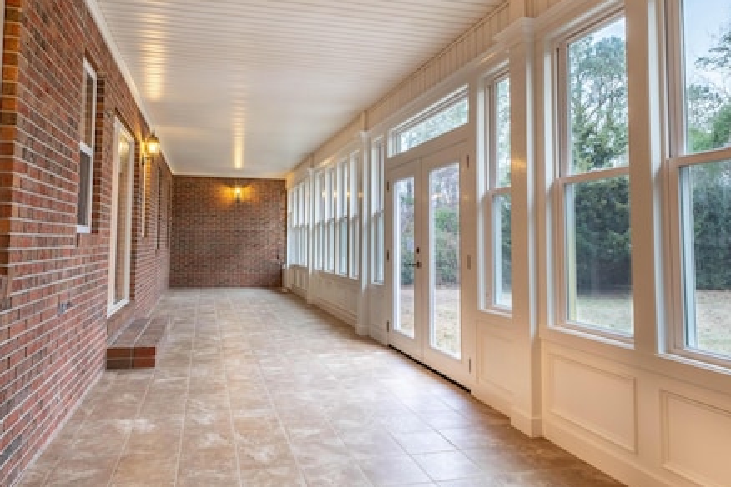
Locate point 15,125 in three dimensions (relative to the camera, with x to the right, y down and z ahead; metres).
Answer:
(-1.56, -0.52, 2.13)

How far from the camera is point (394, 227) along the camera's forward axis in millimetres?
5651

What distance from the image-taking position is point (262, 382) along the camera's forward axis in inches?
167

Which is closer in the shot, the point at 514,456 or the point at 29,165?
the point at 29,165

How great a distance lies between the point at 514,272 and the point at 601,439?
105 centimetres

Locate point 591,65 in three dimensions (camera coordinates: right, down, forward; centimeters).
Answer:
(128, -102, 299)

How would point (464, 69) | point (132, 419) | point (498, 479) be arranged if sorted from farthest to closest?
point (464, 69), point (132, 419), point (498, 479)

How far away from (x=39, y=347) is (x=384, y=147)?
4114mm

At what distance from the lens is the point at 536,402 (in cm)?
331

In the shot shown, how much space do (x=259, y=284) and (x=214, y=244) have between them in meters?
1.49

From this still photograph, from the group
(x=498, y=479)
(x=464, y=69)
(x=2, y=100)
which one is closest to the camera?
(x=2, y=100)

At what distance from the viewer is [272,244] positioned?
1275cm

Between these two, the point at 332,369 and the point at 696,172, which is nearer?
the point at 696,172

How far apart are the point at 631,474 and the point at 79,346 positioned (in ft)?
11.3

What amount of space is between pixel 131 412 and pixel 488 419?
7.80 ft

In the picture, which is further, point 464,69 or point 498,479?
point 464,69

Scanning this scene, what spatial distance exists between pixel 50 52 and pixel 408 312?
3.98 meters

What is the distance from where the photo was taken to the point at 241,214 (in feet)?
41.2

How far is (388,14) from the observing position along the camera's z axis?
3664mm

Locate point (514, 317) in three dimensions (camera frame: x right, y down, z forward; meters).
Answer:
(0.96, 0.48, 3.48)

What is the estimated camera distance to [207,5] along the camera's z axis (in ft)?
11.2

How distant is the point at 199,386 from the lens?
4060 millimetres

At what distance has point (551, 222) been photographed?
10.6 ft
